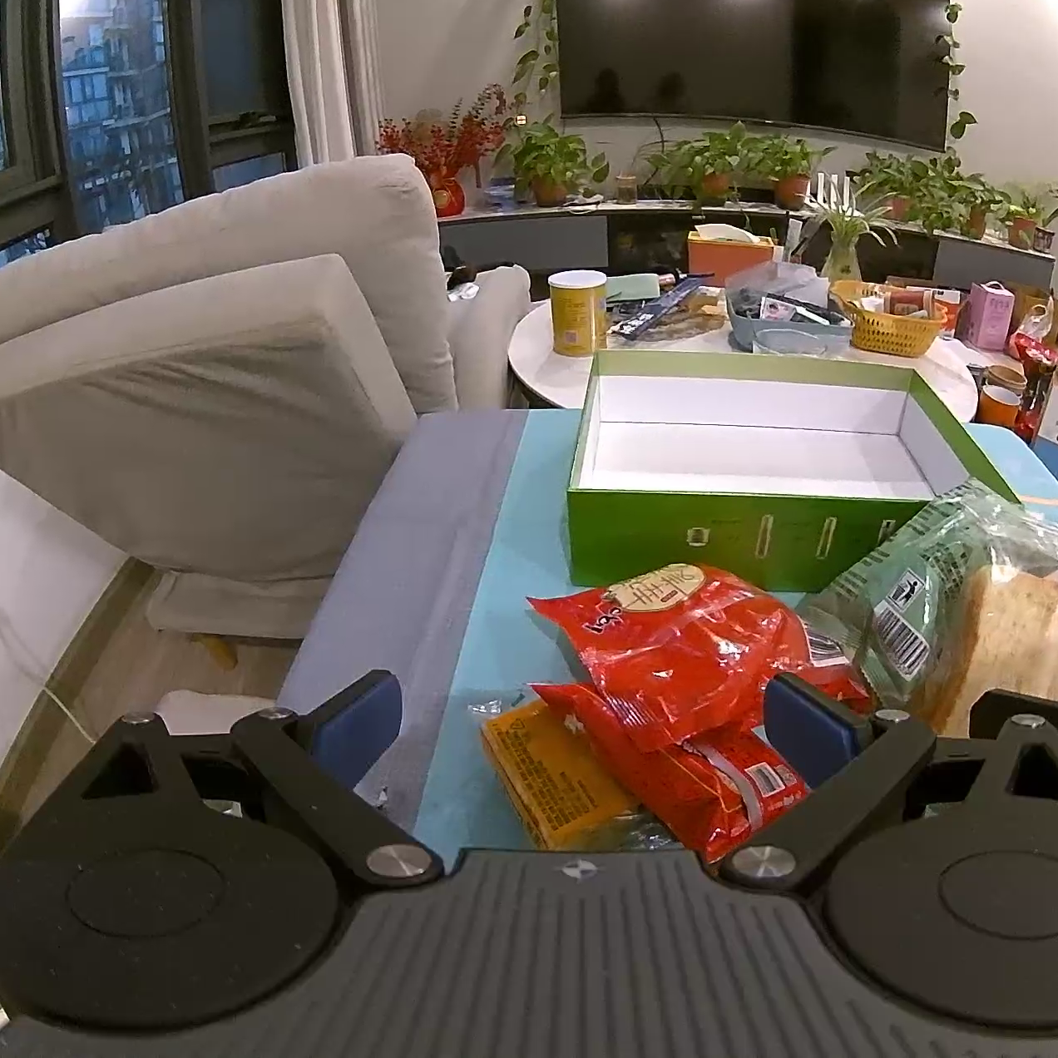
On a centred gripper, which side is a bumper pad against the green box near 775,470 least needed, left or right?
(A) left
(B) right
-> A
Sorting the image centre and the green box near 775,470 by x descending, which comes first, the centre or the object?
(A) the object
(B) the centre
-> A
